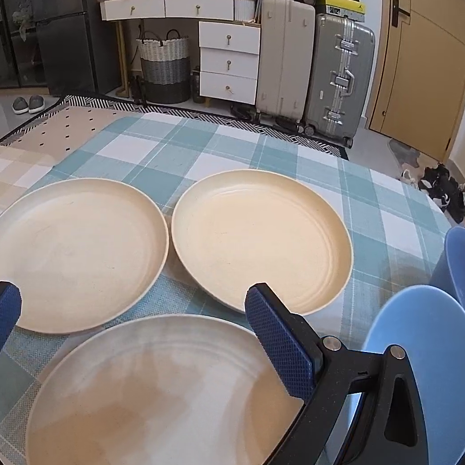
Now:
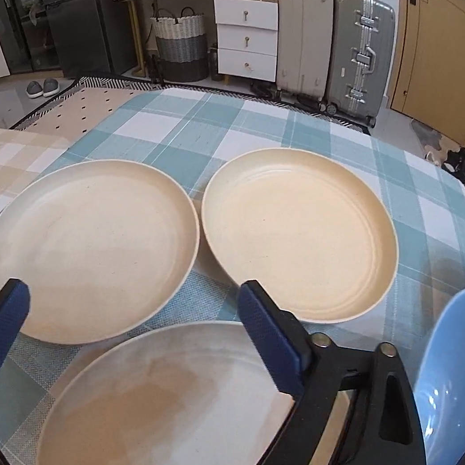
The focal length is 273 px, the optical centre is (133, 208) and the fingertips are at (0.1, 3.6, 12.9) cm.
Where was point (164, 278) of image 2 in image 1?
[138, 281]
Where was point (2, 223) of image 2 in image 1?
out of view
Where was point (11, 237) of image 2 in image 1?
[2, 244]
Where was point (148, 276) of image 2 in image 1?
[124, 278]
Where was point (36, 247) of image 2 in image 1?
[25, 253]
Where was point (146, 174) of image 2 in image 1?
[124, 191]
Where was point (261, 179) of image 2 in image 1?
[227, 197]
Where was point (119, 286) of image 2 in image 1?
[98, 286]
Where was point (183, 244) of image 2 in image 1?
[155, 252]
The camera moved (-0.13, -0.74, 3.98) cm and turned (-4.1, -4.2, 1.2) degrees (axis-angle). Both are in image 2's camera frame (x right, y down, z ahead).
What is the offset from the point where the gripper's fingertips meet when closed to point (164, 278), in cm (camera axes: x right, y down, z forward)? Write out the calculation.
Same point in image 1: (138, 281)
Lens distortion: small
Without the rotation = (138, 281) rotated by (4.1, 4.2, -1.2) degrees = (159, 260)
Disparity in y = 260 - 278 = -18 px
Pixels from centre = 260 - 208 = 52 px
Depth = (focal length * move down - pixels from centre * move ahead) / disparity = (273 * (-0.74) - 52 * 3.98) / (-18) = (-202.02 - 206.96) / (-18) = -408.98 / (-18) = 22.7 cm
Right of the camera ≈ 2.6 cm
Down from the camera ≈ 6.0 cm
Offset = (right, down, depth) - fingertips = (2.6, 6.0, 22.7) - (0.1, 3.6, 12.9) = (2.5, 2.4, 9.8) cm
Between the fingers? no
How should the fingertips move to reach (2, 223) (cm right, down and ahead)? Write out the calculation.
Same point in image 1: out of view, so can't triangulate
Depth by eye ≈ 27.4 cm
Right of the camera ≈ -14.4 cm
Down from the camera ≈ 1.6 cm
Offset = (right, down, depth) - fingertips = (-14.4, 1.6, 27.4) - (0.1, 3.6, 12.9) = (-14.5, -2.0, 14.5) cm
Between the fingers? no
